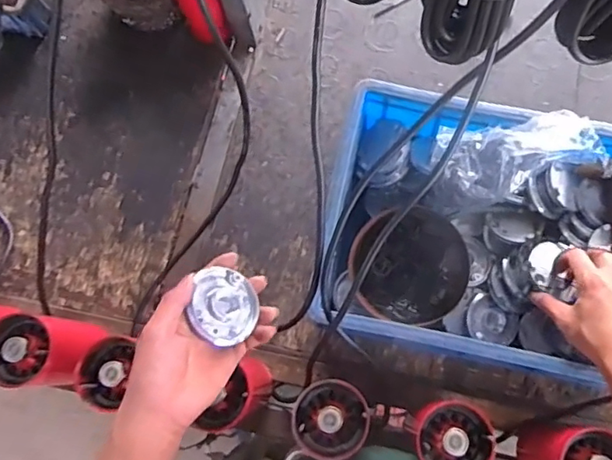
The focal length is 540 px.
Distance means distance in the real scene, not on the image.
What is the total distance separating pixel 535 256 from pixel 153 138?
564mm

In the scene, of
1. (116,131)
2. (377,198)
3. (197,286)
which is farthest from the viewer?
(116,131)

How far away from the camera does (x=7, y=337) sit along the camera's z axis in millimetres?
605

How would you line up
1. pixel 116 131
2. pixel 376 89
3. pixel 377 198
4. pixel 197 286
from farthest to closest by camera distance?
pixel 116 131, pixel 377 198, pixel 376 89, pixel 197 286

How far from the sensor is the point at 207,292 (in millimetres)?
517

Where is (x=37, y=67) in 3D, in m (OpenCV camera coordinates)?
(-0.410, -0.249, 0.863)

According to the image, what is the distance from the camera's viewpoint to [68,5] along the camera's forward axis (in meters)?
0.879

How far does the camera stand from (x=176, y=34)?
2.803 ft

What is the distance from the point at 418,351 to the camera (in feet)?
2.349

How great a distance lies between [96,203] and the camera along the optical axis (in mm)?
801

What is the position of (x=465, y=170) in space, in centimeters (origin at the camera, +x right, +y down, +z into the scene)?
(19.3, -7.1, 64.3)

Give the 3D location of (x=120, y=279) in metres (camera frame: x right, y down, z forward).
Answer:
(-0.255, 0.069, 0.771)

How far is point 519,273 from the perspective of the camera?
67.2 cm

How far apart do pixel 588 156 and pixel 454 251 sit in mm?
193

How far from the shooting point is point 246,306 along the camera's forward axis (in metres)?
0.533

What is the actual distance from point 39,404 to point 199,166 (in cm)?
107.1

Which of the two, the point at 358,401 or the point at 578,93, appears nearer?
the point at 358,401

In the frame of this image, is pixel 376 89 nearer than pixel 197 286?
No

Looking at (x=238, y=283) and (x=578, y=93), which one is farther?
(x=578, y=93)

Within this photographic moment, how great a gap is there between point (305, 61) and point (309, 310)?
1.373 feet

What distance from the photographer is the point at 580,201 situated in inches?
25.75

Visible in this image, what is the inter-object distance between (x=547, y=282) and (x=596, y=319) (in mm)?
98

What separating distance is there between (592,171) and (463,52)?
320mm
